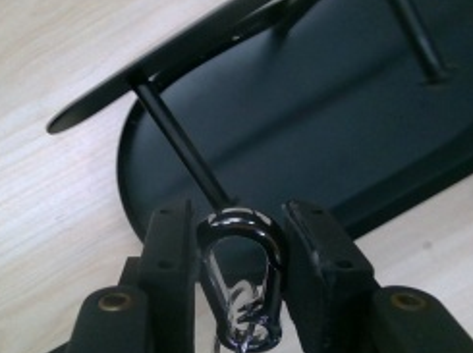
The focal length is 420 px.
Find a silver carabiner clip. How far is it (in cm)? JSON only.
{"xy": [246, 340], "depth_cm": 10.8}
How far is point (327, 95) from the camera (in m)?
0.283
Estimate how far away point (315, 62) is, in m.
0.280
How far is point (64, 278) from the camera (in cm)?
29.2
